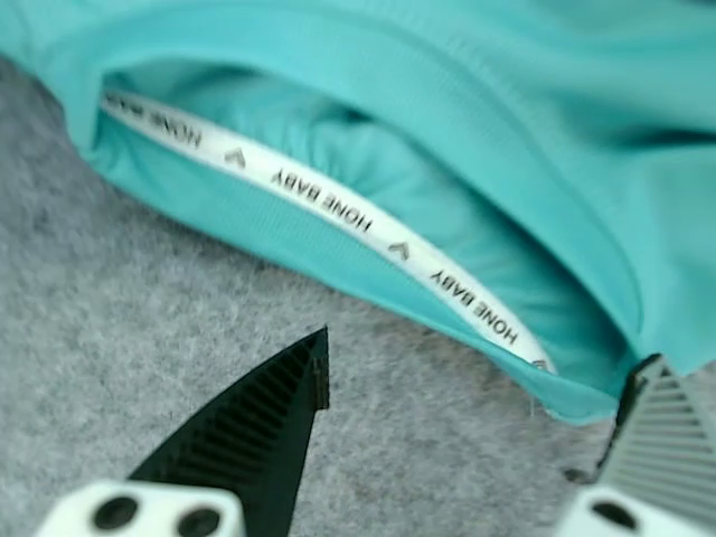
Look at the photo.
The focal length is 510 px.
Find the depth of the point at [205, 234].
=> 142 mm
Find the depth of the point at [235, 431].
=> 93 mm
Find the depth of the point at [197, 351].
=> 153 mm
Find the depth of the point at [416, 354].
=> 153 mm
Find the depth of the point at [471, 481].
=> 171 mm
